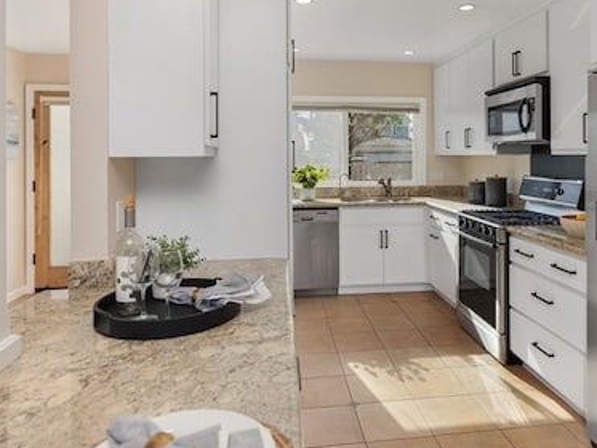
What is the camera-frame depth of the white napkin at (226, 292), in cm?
146.6
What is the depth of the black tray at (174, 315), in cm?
129.0
